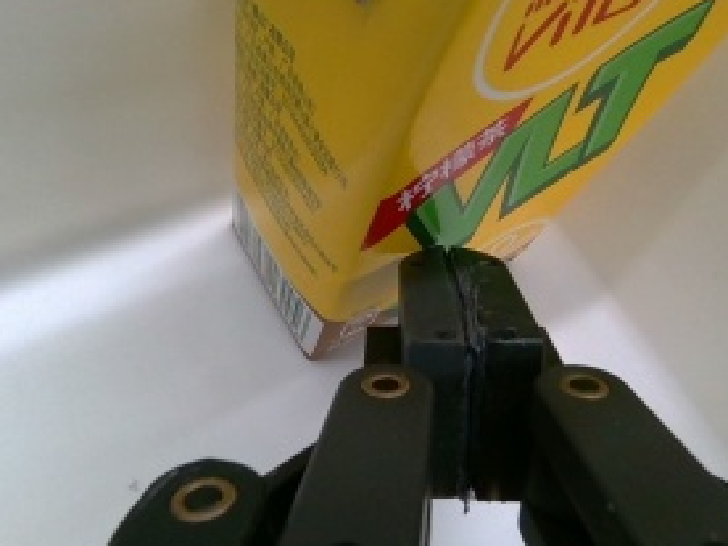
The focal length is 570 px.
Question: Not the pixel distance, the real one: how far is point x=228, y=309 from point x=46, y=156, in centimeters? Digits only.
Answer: 4.9

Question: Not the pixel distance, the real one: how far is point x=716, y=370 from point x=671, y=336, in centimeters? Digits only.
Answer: 1.3

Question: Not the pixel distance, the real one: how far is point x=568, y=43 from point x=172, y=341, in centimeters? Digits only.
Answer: 10.3

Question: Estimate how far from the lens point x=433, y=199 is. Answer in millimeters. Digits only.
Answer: 87

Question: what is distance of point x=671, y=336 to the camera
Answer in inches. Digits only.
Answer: 5.6

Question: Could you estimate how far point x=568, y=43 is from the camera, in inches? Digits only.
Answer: 2.7

